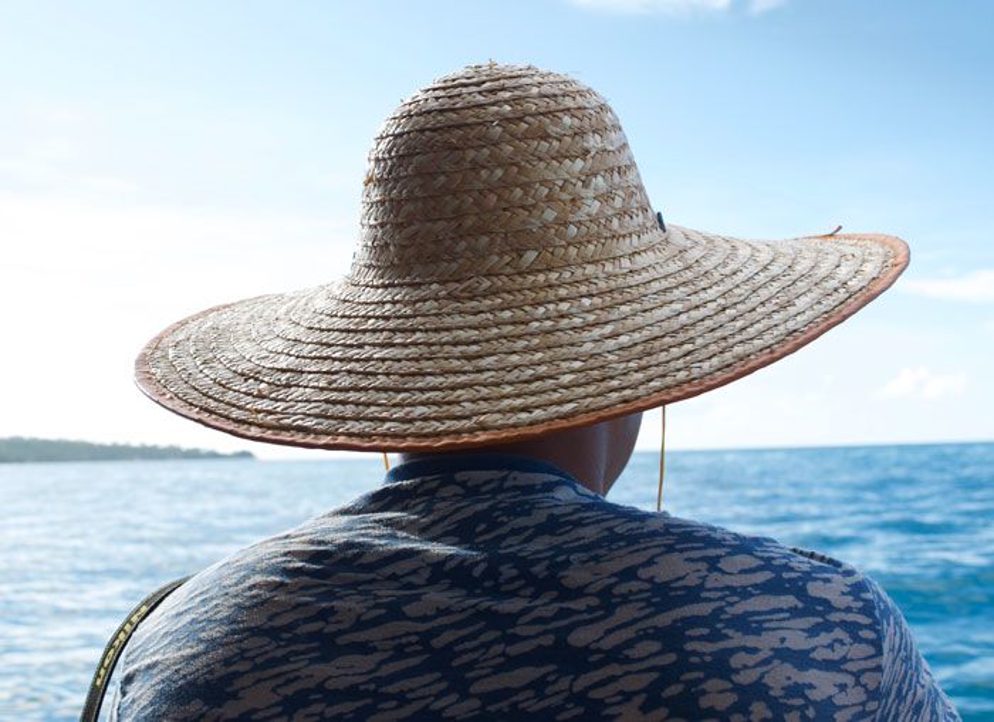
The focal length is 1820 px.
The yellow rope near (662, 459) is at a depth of 127 cm.
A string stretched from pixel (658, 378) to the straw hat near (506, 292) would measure 11 cm.
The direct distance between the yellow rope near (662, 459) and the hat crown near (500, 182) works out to 27 cm.
